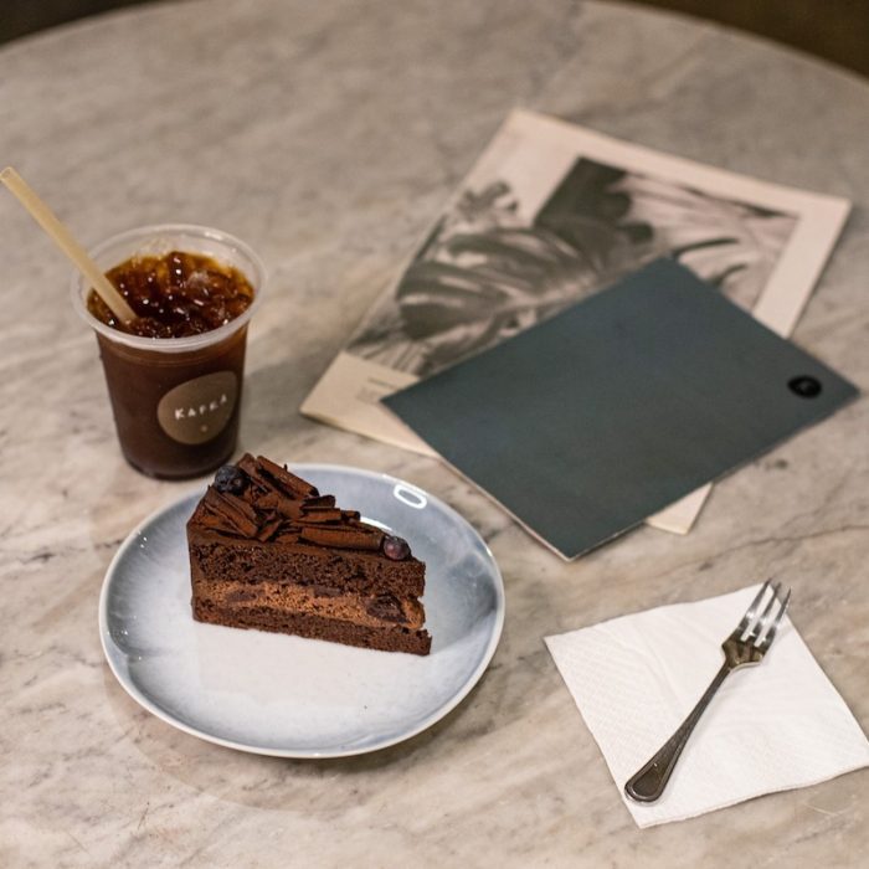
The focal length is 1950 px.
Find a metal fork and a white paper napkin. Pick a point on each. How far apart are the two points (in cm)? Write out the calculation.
Metal fork: at (734, 657), depth: about 86.0 cm
White paper napkin: at (735, 725), depth: about 83.5 cm
Gap in the image plane: about 2.7 cm
Depth gap = 86.0 - 83.5 = 2.5 cm
Distance = sqrt(gap in the image plane^2 + depth gap^2) = sqrt(2.7^2 + 2.5^2) = 3.7 cm
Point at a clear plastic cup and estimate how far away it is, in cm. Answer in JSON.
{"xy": [175, 370], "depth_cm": 88.4}
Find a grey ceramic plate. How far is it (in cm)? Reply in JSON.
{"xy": [301, 669], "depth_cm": 84.4}
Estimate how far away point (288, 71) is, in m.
1.22
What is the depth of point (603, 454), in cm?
96.3
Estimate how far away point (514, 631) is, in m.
0.87
